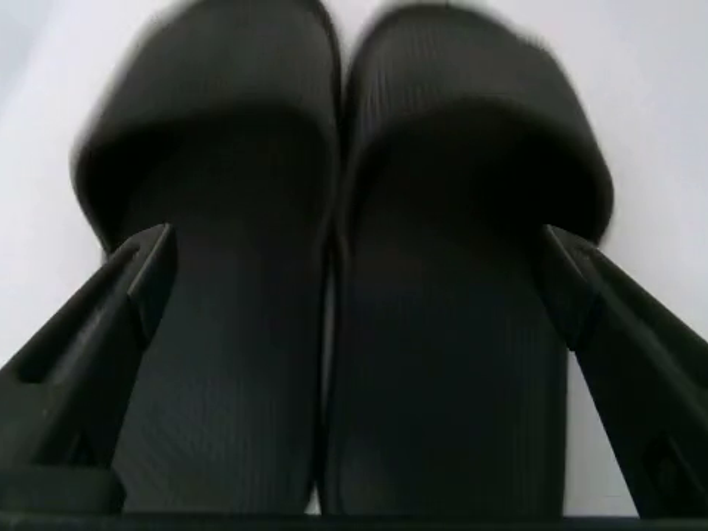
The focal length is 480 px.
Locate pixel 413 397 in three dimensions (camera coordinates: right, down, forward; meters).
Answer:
(0.020, 0.045, 0.167)

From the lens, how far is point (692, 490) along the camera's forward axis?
0.249 ft

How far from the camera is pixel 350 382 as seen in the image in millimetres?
167

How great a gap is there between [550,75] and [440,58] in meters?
0.044

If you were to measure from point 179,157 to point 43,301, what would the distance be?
0.080m

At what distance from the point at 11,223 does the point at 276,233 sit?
0.120m

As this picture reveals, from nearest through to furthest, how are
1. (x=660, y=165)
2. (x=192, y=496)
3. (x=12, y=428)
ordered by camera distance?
1. (x=12, y=428)
2. (x=192, y=496)
3. (x=660, y=165)

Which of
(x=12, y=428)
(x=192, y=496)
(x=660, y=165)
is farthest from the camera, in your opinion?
(x=660, y=165)

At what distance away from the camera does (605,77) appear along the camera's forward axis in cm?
26.3

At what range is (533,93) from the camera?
0.174 metres

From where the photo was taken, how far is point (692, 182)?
0.777 ft

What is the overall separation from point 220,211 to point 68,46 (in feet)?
0.502

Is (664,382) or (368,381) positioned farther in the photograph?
(368,381)

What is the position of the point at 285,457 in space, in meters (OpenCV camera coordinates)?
(-0.023, 0.064, 0.159)

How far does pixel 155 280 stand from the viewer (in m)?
0.111

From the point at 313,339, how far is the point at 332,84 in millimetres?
105

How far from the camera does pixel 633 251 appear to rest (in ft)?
0.710

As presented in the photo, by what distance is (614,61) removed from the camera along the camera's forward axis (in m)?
0.269

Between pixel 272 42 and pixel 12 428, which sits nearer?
pixel 12 428

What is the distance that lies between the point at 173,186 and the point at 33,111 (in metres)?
0.108

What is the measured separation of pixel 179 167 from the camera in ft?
0.595

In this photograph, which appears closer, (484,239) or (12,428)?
(12,428)

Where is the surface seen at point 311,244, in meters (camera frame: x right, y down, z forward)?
(-0.016, -0.008, 0.182)
